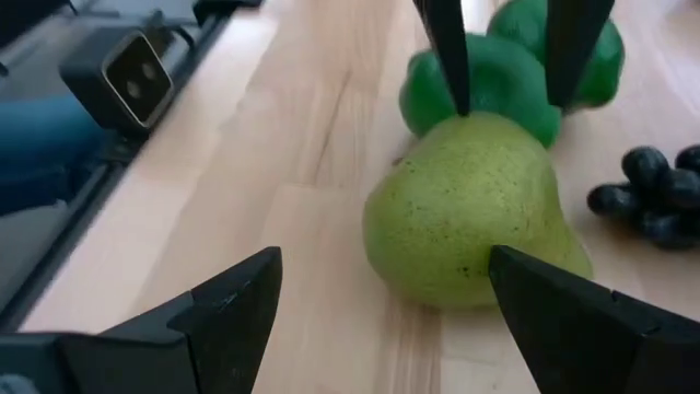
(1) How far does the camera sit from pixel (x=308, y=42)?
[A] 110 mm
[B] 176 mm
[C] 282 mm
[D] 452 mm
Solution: C
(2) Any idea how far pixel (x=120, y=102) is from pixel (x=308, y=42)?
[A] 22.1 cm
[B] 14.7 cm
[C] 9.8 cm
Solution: B
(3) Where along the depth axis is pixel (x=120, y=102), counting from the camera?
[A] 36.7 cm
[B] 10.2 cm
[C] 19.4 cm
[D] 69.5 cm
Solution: C
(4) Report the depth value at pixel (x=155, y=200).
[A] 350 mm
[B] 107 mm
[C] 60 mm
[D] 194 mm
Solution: D
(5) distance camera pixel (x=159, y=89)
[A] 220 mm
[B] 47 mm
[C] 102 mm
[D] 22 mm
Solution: A
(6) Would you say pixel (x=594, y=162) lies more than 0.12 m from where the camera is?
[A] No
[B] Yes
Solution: B
